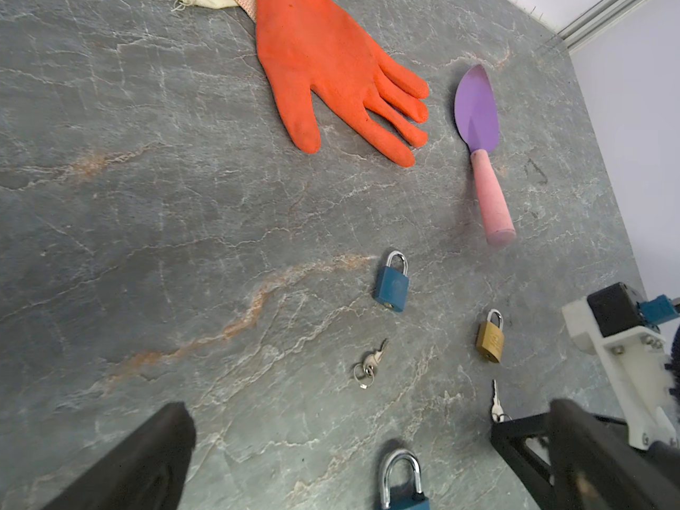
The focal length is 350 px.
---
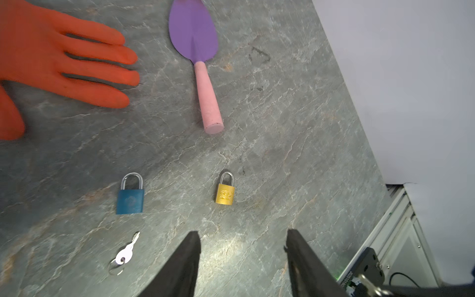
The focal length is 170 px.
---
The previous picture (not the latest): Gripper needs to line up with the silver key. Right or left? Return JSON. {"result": "right"}
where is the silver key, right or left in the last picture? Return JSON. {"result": "left"}
